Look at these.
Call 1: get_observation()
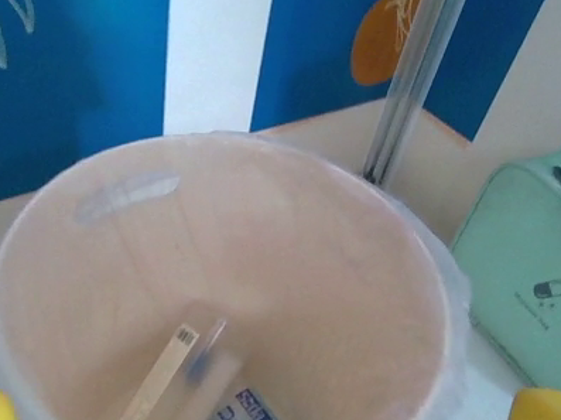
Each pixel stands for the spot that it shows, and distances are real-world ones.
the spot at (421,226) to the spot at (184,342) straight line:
238 mm.
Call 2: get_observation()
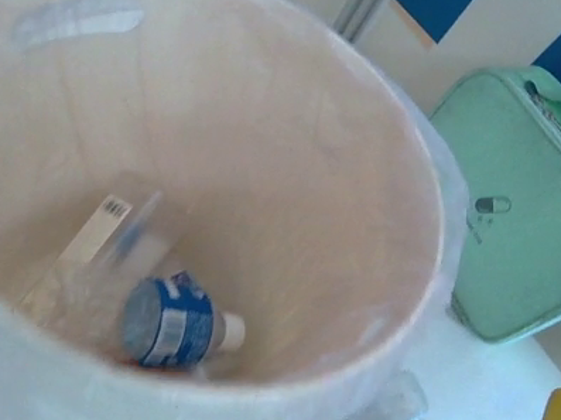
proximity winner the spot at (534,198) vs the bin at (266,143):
The bin at (266,143).
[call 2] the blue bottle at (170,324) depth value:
383 mm.
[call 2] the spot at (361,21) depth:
819 mm.
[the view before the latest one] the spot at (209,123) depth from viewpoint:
665 mm.
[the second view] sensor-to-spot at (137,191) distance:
462 mm.
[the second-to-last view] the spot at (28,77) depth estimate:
491 mm.
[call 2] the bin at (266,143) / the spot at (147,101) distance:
92 mm.
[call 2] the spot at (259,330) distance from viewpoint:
437 mm.
